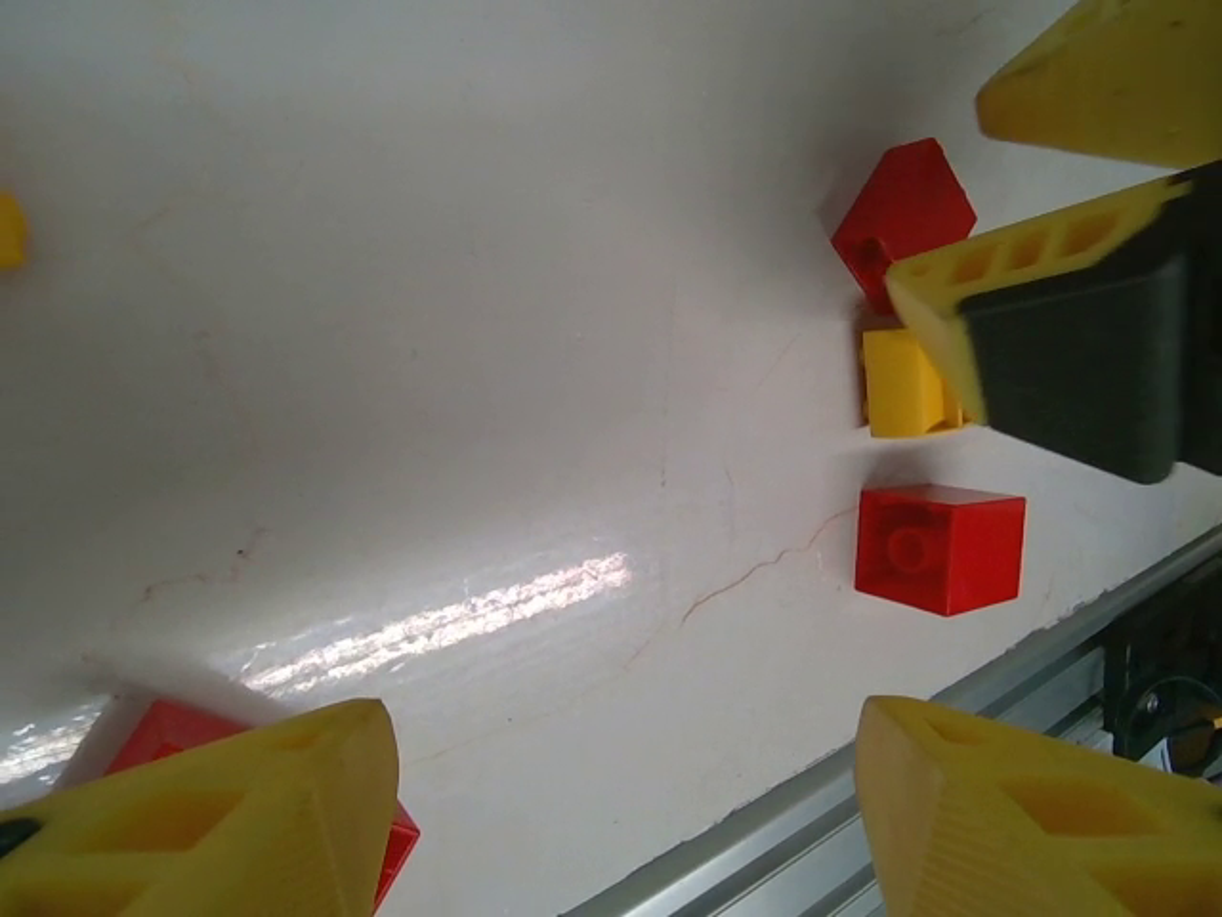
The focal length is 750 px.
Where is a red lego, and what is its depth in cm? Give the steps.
Location: (940, 549)
Endpoints: (858, 544), (1020, 557)
Apparent size = sqrt((1020 - 858)^2 + (557 - 544)^2) = 163 px
True size ≈ 4.8 cm
Distance from the camera = focal length * true size / apparent size = 750 * 4.8 / 163 = 22.1 cm
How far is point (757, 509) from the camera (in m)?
0.205
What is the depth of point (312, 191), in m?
0.135
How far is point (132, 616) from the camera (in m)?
0.125
